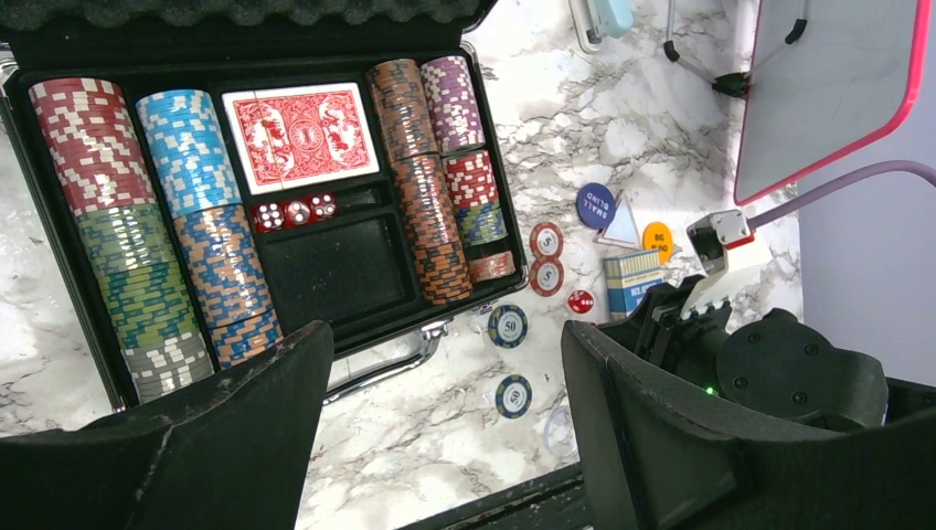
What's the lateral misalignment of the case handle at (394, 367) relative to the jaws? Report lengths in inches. left 2.1 in
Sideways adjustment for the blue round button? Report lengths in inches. right 5.4 in
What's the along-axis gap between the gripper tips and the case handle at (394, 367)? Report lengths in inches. 4.0 in
